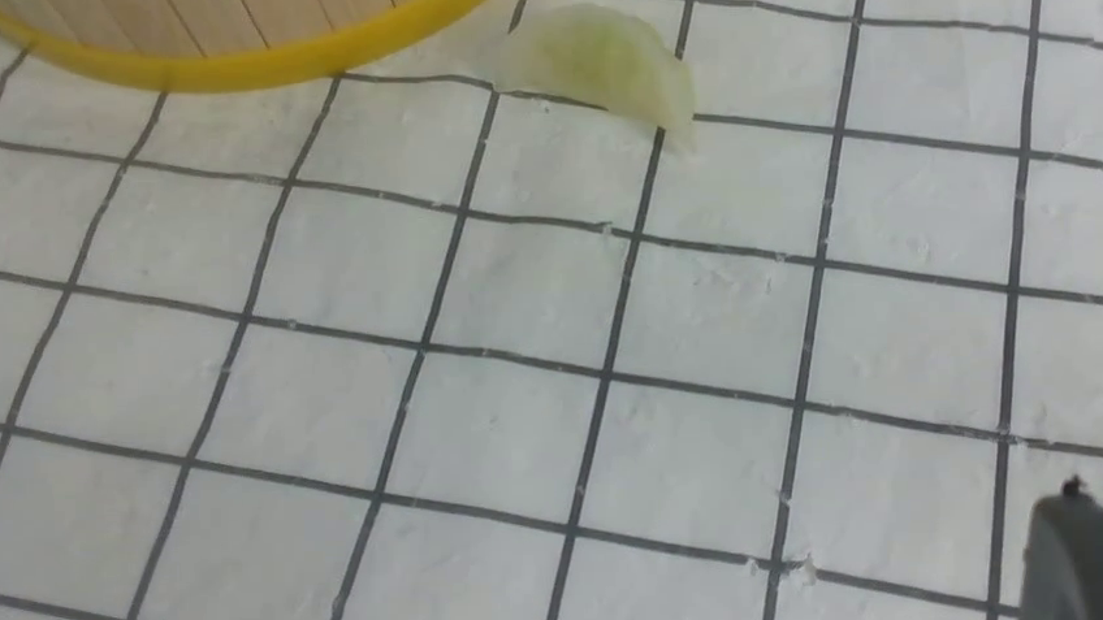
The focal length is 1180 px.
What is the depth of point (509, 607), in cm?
28.0
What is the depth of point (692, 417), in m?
0.30
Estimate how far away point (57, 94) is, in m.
0.36
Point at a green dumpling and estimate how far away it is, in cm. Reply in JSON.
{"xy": [604, 65], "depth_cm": 33.4}
